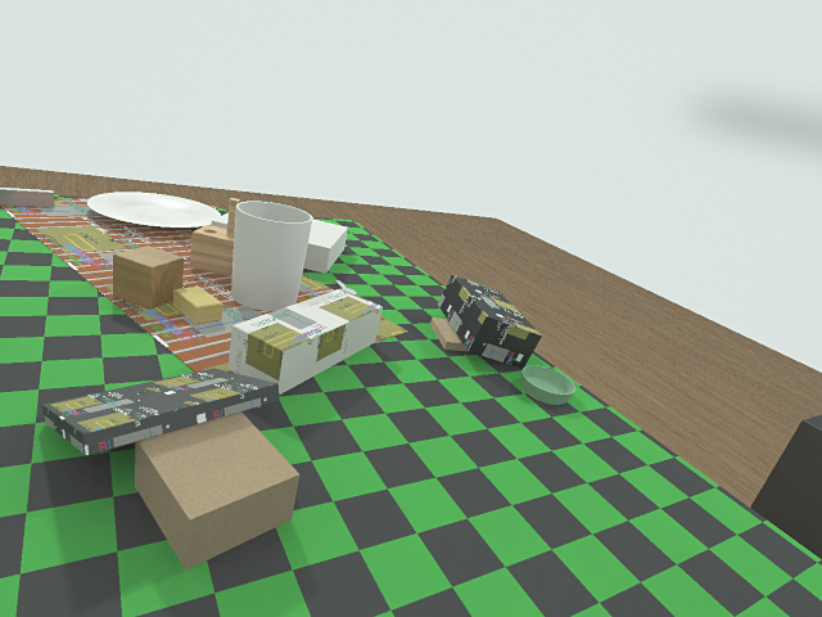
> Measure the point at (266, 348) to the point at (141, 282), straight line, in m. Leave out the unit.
0.192
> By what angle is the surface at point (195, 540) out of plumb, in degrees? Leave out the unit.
0
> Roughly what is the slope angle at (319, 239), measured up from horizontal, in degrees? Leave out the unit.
2
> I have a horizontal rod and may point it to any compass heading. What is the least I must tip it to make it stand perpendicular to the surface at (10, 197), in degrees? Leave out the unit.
1
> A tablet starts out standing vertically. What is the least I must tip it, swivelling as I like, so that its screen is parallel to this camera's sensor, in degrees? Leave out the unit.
21
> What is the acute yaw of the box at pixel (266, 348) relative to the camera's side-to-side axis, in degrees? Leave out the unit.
61
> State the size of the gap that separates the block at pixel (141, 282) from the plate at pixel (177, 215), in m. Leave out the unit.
0.185
